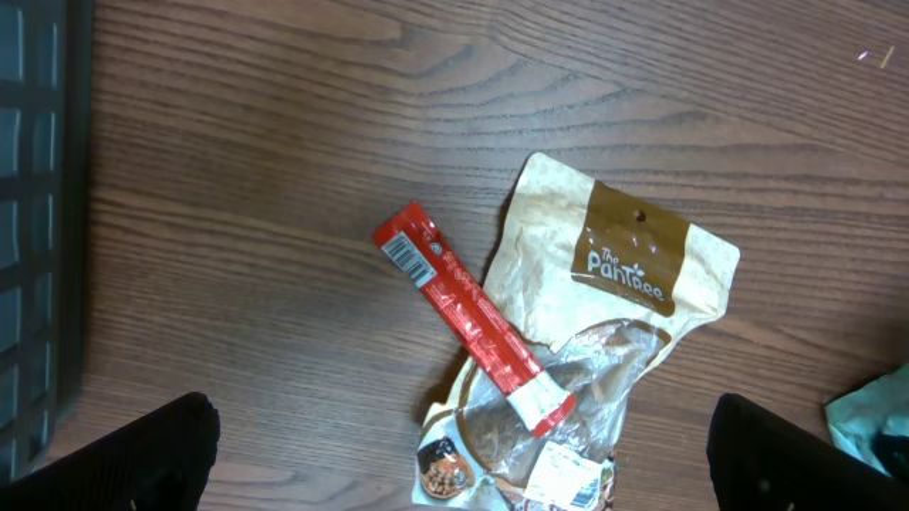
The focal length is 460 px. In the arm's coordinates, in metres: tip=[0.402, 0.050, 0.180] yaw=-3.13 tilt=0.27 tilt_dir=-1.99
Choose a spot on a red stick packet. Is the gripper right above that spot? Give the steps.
Red stick packet: at (408, 239)
Where the gripper would land: (419, 250)
Gap right in the picture ≈ -0.007 m
Gap up in the picture ≈ 0.006 m
Picture right, in the arm's axes = (cos(yaw), sin(yaw)) = (cos(-3.13), sin(-3.13)) = (-1.000, -0.012)
Picture up, in the arm's axes = (-sin(yaw), cos(yaw)) = (0.012, -1.000)
Move = gap right × picture right + gap up × picture up = -0.007 × (-1.000, -0.012) + 0.006 × (0.012, -1.000) = (0.007, -0.006) m
Target = tip + move = (0.402, 0.050) + (0.007, -0.006) = (0.409, 0.044) m
Distance to move = √(0.007² + (-0.006)²) = 0.009 m
Lined up (within 0.02 m)? 0.009 < 0.02, so yes
